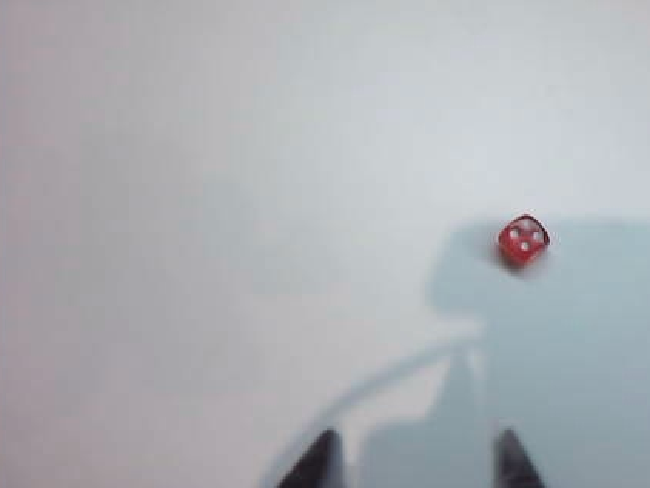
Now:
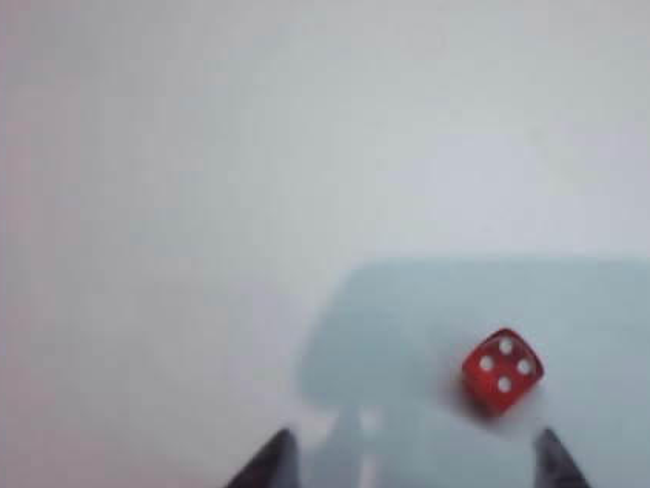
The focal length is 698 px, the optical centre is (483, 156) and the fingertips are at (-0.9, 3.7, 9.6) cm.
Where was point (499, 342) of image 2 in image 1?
[522, 223]
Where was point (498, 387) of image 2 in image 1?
[521, 248]
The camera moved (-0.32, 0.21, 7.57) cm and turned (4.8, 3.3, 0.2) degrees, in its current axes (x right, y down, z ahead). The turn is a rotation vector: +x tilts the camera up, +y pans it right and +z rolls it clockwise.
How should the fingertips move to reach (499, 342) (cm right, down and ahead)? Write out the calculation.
Match in image 1: (522, 223)
Lens distortion: small
Without the rotation = (522, 223) rotated by (-4.8, -3.3, -0.2) degrees = (482, 282)
Disparity in y = 282 − 342 = -60 px
Pixels from centre = 282 − 156 = 126 px
Depth = (focal length × move down − pixels from centre × move ahead) / disparity = (698 × 0.21 − 126 × 7.57) / (-60) = (146.58 − 953.82) / (-60) = -807.24 / (-60) = 13.5 cm
Right of the camera = (x − centre x) × depth / focal length = (499 − 483) × 13.5 / 698 = 0.3 cm
Down from the camera = (y − centre y) × depth / focal length = (342 − 156) × 13.5 / 698 = 3.6 cm
From the fingertips = (right, down, depth) − fingertips = (0.3, 3.6, 13.5) − (-0.9, 3.7, 9.6) = (1.2, -0.1, 3.9) cm
Between the fingers? no
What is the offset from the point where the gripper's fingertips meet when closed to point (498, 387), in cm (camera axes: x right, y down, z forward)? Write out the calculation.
Match in image 1: (521, 248)
Lens distortion: small
Without the rotation = (521, 248) rotated by (-4.8, -3.3, -0.2) degrees = (481, 308)
Disparity in y = 308 − 387 = -79 px
Pixels from centre = 308 − 156 = 152 px
Depth = (focal length × move down − pixels from centre × move ahead) / disparity = (698 × 0.21 − 152 × 7.57) / (-79) = (146.58 − 1150.64) / (-79) = -1004.06 / (-79) = 12.7 cm
Right of the camera = (x − centre x) × depth / focal length = (498 − 483) × 12.7 / 698 = 0.3 cm
Down from the camera = (y − centre y) × depth / focal length = (387 − 156) × 12.7 / 698 = 4.2 cm
From the fingertips = (right, down, depth) − fingertips = (0.3, 4.2, 12.7) − (-0.9, 3.7, 9.6) = (1.2, 0.5, 3.1) cm
Between the fingers? no
